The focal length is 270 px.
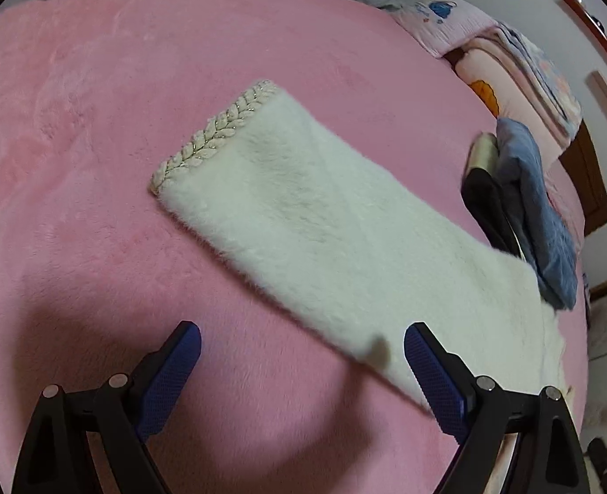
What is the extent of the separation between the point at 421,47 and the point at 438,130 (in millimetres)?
816

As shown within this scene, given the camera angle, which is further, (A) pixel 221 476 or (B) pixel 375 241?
(B) pixel 375 241

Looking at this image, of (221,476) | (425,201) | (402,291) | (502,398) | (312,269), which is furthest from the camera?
(425,201)

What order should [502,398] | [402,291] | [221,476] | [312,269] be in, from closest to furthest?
[502,398], [221,476], [312,269], [402,291]

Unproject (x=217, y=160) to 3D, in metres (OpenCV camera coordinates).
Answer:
(-0.046, -0.046, 0.135)

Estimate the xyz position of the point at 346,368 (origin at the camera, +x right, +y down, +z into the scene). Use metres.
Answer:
(0.022, 0.062, 0.128)

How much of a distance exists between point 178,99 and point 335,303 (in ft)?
0.58

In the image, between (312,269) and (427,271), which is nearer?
(312,269)

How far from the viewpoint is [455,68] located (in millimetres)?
898

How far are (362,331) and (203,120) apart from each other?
168 mm

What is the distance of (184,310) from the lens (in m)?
0.11

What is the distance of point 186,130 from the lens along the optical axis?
156mm

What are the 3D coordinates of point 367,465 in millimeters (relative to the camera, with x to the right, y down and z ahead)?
(34, 112, 103)

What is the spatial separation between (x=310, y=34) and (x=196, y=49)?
0.20 m

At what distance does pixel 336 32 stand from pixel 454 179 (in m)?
0.33

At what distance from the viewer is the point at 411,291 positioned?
16.4 cm

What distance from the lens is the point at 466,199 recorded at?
0.29 meters

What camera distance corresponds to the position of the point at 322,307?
0.429 ft

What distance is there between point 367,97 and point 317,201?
0.21 metres

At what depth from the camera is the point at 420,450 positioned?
118 mm

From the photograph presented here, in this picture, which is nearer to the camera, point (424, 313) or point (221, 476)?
point (221, 476)

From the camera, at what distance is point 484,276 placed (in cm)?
20.6

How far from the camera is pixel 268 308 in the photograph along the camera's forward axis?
0.415 ft
